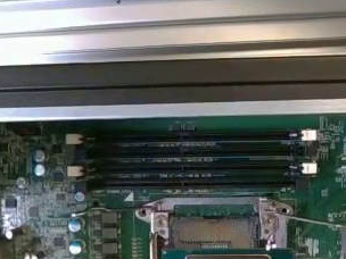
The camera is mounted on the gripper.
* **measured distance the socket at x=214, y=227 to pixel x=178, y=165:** 4.8 centimetres
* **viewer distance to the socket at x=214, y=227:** 28.9 centimetres
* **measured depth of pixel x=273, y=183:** 28.7 centimetres
